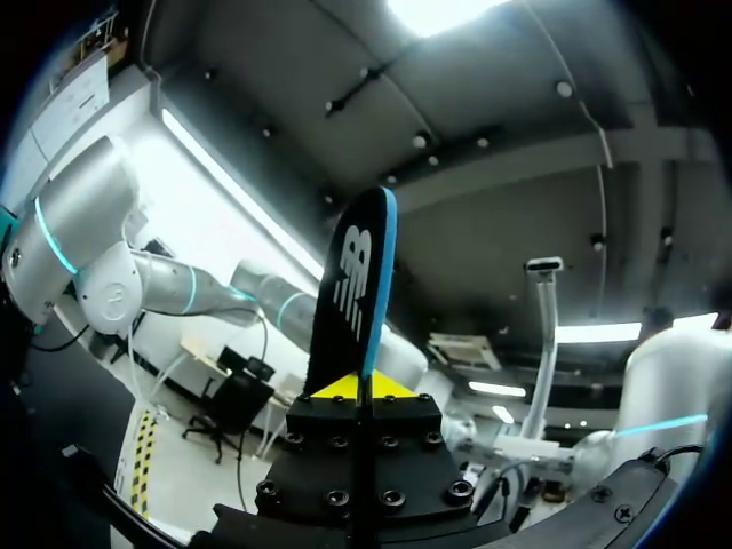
sensor-to-surface at column 261, row 416 distance	8.4 feet.
farthest of the surface at column 323, row 136 and the surface at column 530, row 224	The surface at column 323, row 136.
Euclidean the surface at column 323, row 136–the surface at column 262, row 184	3.2 feet.
the surface at column 262, row 184 camera distance	8.7 feet.
